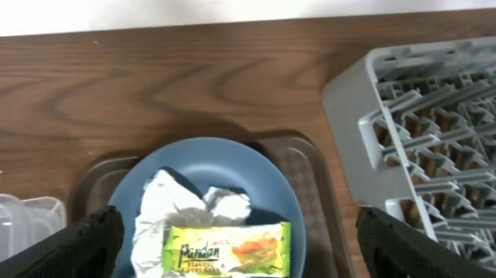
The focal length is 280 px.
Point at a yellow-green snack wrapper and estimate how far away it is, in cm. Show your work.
Position in the image: (216, 251)
Endpoints: (163, 249), (289, 249)
Apparent size = 289 - 163 = 126 px
Actual size ≈ 12.9 cm
Depth = focal length * actual size / apparent size = 280 * 12.9 / 126 = 28.7 cm
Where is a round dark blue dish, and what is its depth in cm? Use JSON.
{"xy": [206, 161], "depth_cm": 32.0}
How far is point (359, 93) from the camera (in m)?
0.326
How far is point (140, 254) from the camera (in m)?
0.276
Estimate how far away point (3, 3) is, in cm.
30.0
